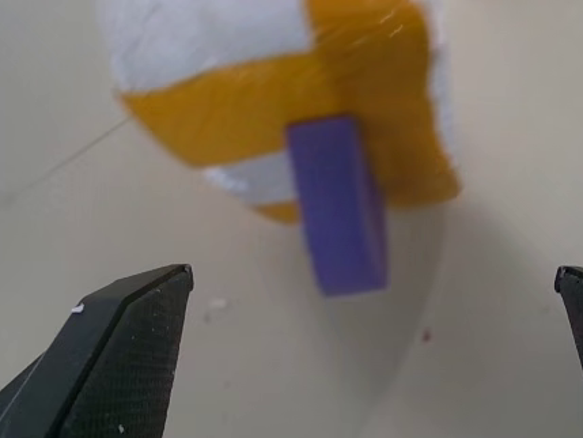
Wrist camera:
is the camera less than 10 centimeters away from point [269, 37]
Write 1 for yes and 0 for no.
0

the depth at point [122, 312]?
About 7.7 centimeters.

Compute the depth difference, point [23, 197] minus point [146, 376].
About 30.4 centimeters.

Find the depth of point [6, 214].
About 38.7 centimeters.

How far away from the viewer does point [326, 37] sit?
About 13.8 centimeters.

